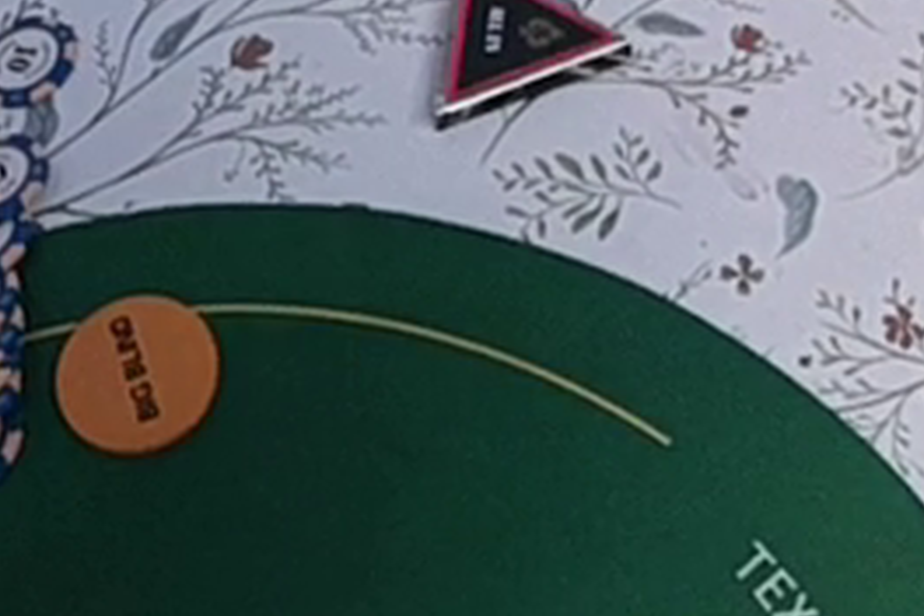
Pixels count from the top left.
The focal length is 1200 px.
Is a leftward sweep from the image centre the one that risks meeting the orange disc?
Yes.
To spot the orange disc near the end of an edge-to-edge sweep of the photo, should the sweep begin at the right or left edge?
Right.
